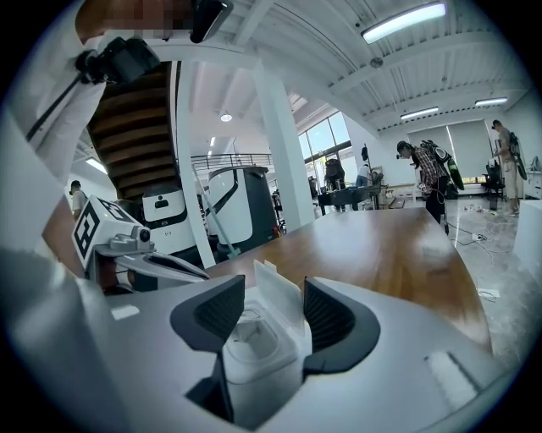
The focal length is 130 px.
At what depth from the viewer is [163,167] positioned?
1.793 meters

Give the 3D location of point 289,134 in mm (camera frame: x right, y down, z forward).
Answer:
(151, -745, 1068)

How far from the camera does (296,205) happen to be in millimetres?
1099

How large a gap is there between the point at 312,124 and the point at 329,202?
7242mm

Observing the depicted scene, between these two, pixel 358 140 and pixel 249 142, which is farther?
pixel 249 142

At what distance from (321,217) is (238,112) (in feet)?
22.949

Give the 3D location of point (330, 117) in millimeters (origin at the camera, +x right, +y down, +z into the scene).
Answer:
(3029, -5101, 5417)

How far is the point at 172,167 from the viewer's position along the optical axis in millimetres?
1883

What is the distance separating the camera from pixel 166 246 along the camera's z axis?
3.982 feet

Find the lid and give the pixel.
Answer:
(279, 306)

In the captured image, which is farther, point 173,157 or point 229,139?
point 229,139

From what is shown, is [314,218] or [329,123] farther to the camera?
[329,123]

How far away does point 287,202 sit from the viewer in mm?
1193

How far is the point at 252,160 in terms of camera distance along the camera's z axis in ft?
24.036

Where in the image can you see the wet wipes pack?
[254,359]

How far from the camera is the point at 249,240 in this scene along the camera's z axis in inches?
51.94

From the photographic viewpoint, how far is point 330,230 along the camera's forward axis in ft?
1.639

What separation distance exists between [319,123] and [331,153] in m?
1.900

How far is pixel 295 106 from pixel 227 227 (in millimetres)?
7172
